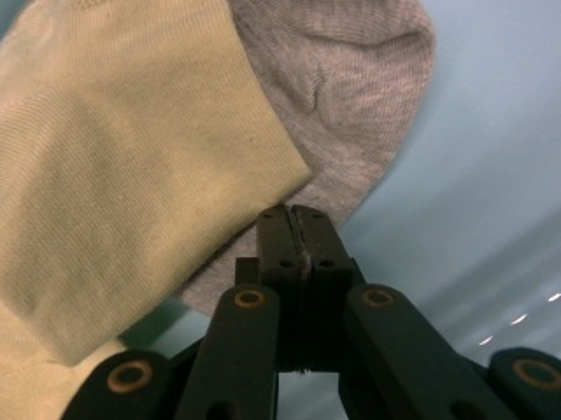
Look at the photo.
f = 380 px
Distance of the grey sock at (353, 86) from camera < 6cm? No.
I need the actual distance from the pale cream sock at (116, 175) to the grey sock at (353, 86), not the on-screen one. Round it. 6cm.
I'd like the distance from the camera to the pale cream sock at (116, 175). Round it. 9cm.
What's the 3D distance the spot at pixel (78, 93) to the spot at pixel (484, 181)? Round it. 10cm.
